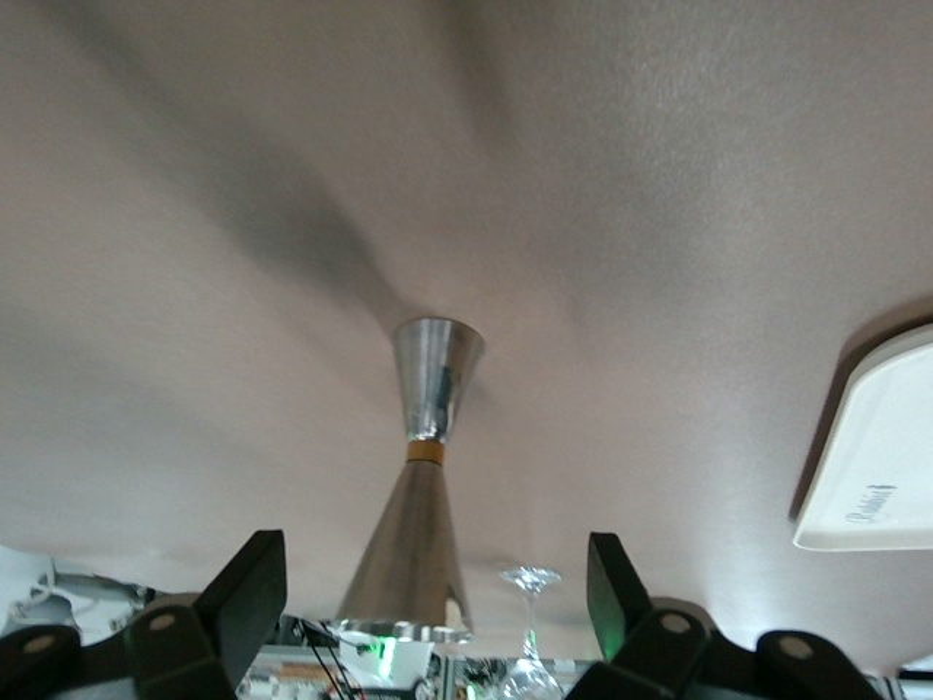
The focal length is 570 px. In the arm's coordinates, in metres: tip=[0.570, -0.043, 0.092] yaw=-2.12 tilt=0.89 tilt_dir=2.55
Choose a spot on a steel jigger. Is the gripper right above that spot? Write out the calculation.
Steel jigger: pixel (419, 498)
Going straight down, the gripper lands at: (454, 303)
Error right in the picture ~ -0.009 m
Error up in the picture ~ -0.020 m
Picture right, in the arm's axes = (cos(yaw), sin(yaw)) = (cos(-2.12), sin(-2.12)) = (-0.522, -0.853)
Picture up, in the arm's axes = (-sin(yaw), cos(yaw)) = (0.853, -0.522)
Move = error right * picture right + error up * picture up = -0.009 * (-0.522, -0.853) + (-0.020) * (0.853, -0.522) = (-0.012, 0.018) m
New position = tip + move = (0.570, -0.043) + (-0.012, 0.018) = (0.558, -0.025) m
Distance to move = sqrt((-0.012)**2 + 0.018**2) = 0.022 m
Lined up (within 0.02 m)? 0.022 >= 0.02, so no
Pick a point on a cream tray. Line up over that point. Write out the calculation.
Cream tray: pixel (875, 454)
Going straight down, the gripper lands at: (454, 303)
Error right in the picture ~ 0.228 m
Error up in the picture ~ -0.117 m
Picture right, in the arm's axes = (cos(yaw), sin(yaw)) = (cos(-2.12), sin(-2.12)) = (-0.522, -0.853)
Picture up, in the arm's axes = (-sin(yaw), cos(yaw)) = (0.853, -0.522)
Move = error right * picture right + error up * picture up = 0.228 * (-0.522, -0.853) + (-0.117) * (0.853, -0.522) = (-0.219, -0.133) m
New position = tip + move = (0.570, -0.043) + (-0.219, -0.133) = (0.351, -0.176) m
Distance to move = sqrt((-0.219)**2 + (-0.133)**2) = 0.256 m
Lined up to begin with (within 0.02 m)? 0.256 >= 0.02, so no
